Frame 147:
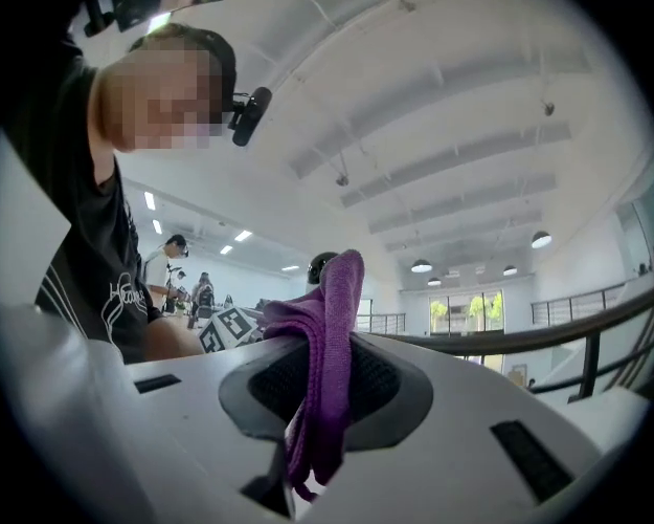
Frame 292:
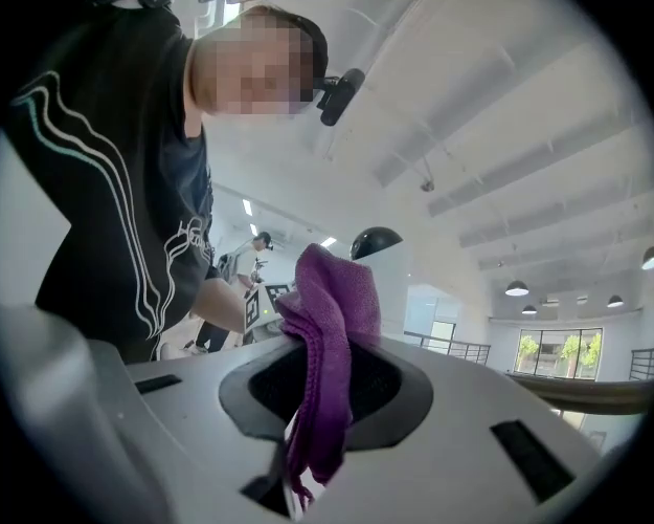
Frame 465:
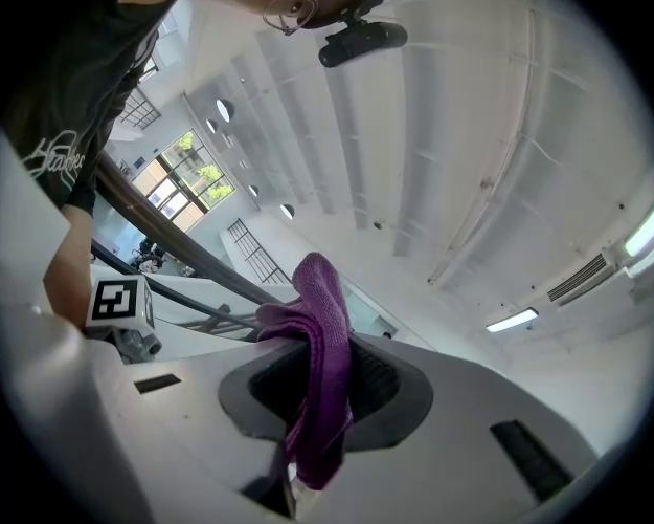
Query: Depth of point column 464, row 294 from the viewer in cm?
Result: 310
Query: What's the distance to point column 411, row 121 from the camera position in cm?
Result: 169
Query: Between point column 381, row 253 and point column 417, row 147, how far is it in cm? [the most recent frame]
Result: 333
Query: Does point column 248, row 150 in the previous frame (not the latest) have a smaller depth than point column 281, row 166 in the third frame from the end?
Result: Yes.
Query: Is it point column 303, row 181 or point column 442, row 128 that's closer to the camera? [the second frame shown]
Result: point column 442, row 128
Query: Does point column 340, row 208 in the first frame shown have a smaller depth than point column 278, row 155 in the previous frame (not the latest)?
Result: No.
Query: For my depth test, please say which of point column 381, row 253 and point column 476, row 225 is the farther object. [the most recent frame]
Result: point column 381, row 253
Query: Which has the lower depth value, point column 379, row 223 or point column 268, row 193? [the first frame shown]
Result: point column 268, row 193
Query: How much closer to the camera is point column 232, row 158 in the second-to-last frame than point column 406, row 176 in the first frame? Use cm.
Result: 78
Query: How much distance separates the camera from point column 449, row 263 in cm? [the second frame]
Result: 384
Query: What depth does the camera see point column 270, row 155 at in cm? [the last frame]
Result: 546
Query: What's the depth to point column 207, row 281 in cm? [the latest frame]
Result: 234
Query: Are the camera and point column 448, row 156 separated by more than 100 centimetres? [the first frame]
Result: Yes.
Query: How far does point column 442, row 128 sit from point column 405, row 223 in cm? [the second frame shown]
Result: 212
